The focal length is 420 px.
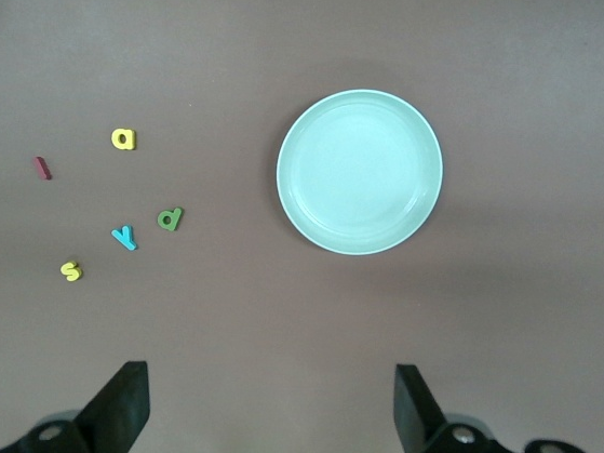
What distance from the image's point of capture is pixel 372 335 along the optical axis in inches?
23.09

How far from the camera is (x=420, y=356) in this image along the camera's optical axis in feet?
1.955

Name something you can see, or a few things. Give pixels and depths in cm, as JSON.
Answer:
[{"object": "green plate", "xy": [360, 173], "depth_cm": 51.9}]

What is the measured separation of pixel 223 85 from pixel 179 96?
2.11 inches

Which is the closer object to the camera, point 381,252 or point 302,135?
point 302,135

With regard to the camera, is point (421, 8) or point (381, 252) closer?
point (421, 8)

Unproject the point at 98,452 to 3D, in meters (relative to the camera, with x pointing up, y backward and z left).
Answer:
(-0.063, -0.117, 0.057)

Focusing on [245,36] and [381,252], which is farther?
[381,252]

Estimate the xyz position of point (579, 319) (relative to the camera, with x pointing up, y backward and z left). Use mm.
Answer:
(-130, -582, -389)

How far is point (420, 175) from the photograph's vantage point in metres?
0.513

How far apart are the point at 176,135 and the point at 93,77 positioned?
11.6cm

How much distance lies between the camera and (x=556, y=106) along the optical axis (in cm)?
50.3

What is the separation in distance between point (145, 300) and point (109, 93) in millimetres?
270

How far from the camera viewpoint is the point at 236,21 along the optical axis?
1.557 feet

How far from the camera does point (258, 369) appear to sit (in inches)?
23.67

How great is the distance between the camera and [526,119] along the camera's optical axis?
0.507m

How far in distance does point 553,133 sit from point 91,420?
56.9 cm

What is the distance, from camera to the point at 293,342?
1.932 feet
